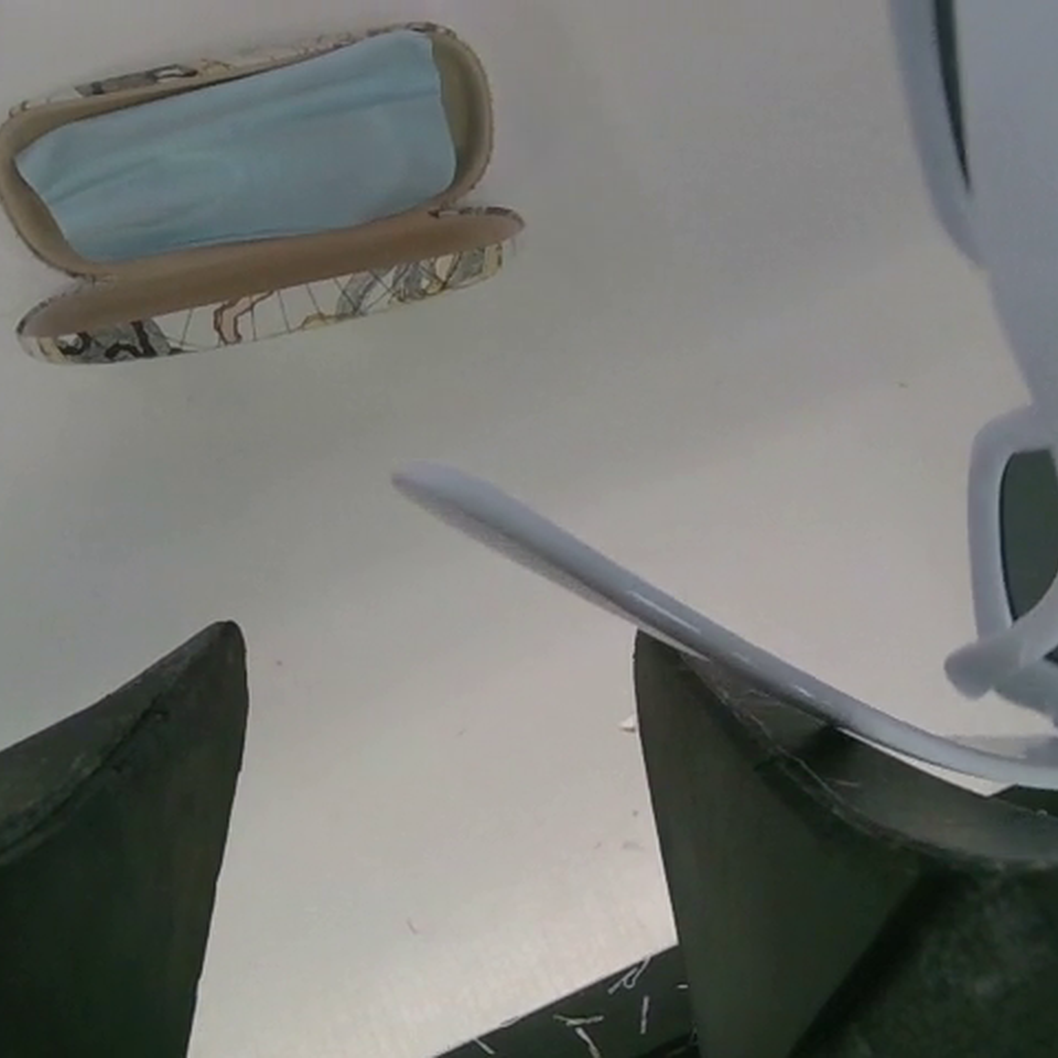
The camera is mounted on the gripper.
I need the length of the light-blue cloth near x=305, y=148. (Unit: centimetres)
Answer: 12.9
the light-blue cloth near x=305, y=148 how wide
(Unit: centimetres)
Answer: 4.8
